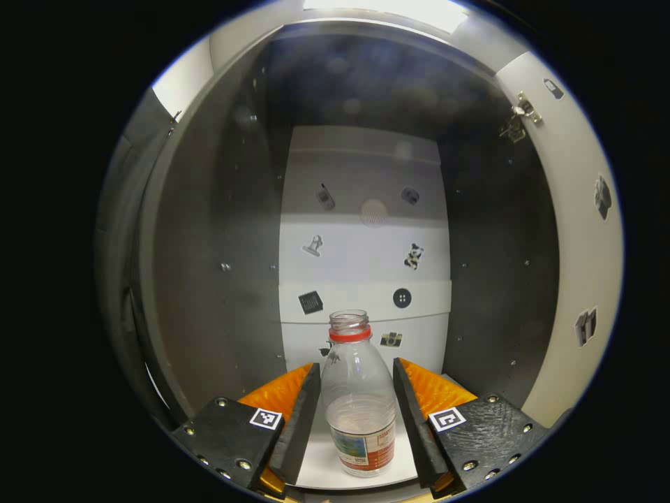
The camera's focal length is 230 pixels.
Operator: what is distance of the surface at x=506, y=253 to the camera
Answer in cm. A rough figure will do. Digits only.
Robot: 23
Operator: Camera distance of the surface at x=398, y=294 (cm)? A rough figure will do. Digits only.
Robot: 39
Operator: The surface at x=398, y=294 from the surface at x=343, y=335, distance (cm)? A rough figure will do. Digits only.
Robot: 28
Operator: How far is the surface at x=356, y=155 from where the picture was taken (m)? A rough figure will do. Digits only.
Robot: 0.41
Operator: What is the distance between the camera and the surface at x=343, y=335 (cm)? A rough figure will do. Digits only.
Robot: 13
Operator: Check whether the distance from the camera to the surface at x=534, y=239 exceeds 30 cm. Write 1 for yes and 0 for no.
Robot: 0
